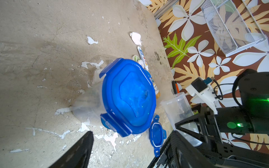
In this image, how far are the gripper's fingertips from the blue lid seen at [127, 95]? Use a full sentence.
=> The blue lid seen at [127, 95] is located 3.9 centimeters from the end effector's fingertips.
